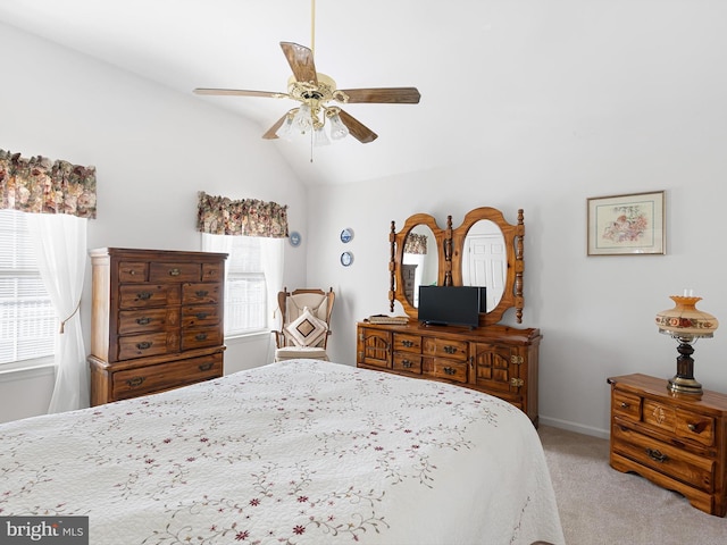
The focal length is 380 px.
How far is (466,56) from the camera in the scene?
112 inches

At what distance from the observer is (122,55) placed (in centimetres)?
314

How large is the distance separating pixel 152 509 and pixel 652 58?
3.59 meters

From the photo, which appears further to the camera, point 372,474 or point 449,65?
point 449,65

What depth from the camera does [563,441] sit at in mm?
3170

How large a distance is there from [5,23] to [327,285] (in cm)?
369

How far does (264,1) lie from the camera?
8.01 ft

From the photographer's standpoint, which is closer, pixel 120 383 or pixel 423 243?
pixel 120 383

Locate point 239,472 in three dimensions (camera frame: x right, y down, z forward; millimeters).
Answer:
(-371, 598, 1138)

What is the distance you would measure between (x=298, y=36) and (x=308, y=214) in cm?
265

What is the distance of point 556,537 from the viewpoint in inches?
62.0

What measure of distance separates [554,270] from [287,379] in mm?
2625

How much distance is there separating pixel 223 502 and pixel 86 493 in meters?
0.39

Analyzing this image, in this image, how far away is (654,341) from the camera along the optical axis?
3.03 m

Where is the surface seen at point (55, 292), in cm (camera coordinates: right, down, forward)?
(-238, 15, 294)

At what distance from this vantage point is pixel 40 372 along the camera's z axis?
295 centimetres

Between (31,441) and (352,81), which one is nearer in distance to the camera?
(31,441)

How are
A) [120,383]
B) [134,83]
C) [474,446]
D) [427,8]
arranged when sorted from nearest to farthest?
[474,446] < [427,8] < [120,383] < [134,83]

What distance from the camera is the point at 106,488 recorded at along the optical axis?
3.46ft

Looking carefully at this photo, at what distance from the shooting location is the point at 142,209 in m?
3.52

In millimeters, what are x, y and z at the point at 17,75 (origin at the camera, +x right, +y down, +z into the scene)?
(-2533, -1443, 2791)

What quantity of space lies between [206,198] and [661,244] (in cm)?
411

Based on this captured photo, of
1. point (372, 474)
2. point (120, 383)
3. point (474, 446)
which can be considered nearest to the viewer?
point (372, 474)
